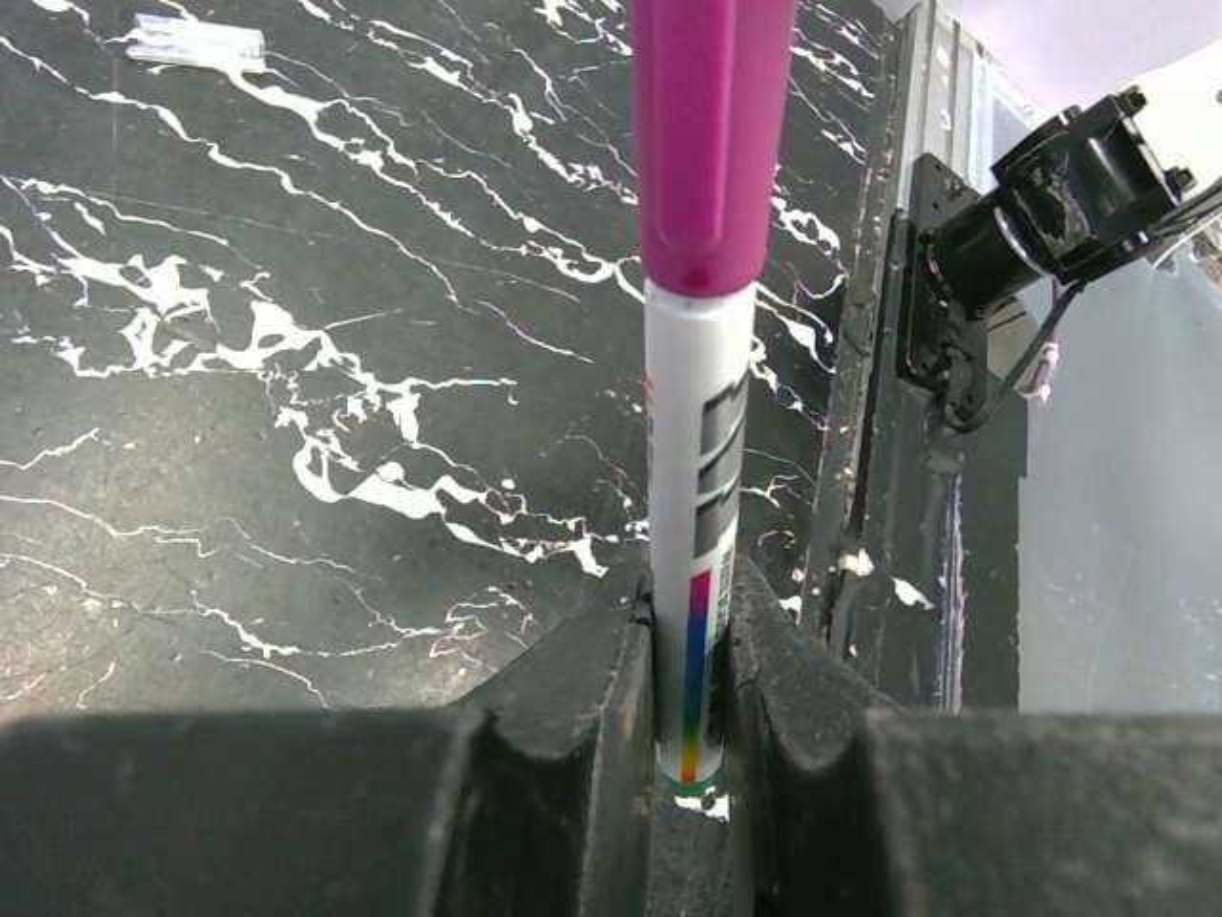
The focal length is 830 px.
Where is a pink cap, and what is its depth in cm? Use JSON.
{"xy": [709, 42], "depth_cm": 5.5}
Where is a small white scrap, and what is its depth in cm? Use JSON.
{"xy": [186, 42], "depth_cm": 29.9}
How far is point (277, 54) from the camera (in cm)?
31.9
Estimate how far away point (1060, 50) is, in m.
0.69
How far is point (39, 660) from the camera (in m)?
0.22
